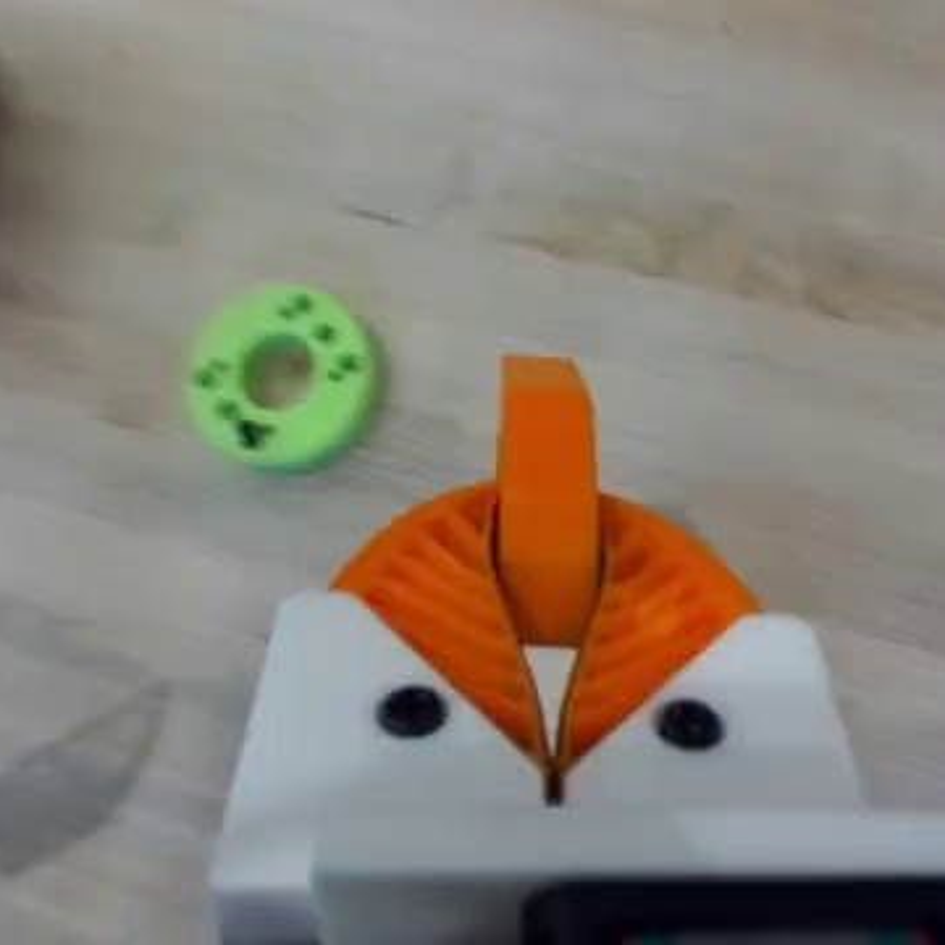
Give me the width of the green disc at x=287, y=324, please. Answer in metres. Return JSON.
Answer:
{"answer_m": 0.092}
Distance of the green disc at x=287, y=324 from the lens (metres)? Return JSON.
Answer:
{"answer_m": 0.452}
